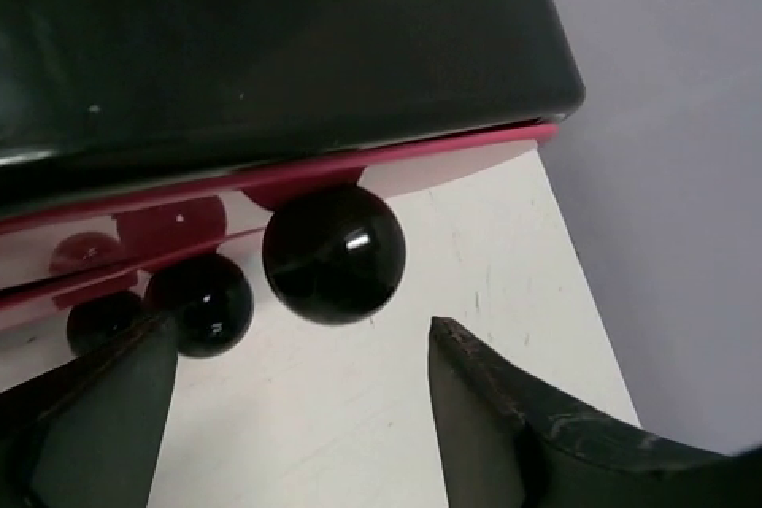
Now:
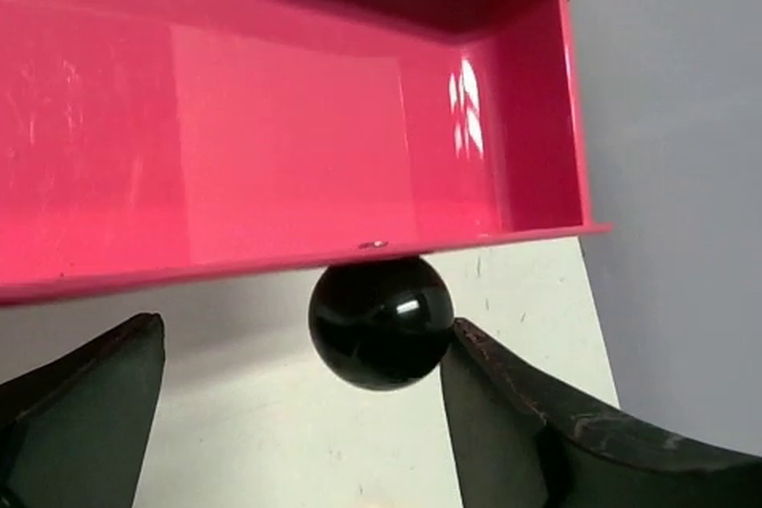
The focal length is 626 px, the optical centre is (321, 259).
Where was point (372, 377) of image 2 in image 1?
moved
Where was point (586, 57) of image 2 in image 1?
hidden
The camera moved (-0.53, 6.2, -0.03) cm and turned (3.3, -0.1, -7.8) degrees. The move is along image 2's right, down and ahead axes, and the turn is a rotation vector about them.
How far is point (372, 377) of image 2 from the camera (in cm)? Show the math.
Match in image 1: it moved, so can't triangulate
Depth by eye ≈ 12.7 cm
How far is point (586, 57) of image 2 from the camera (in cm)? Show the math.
Match in image 1: hidden, so can't triangulate
Depth by eye ≈ 56.0 cm
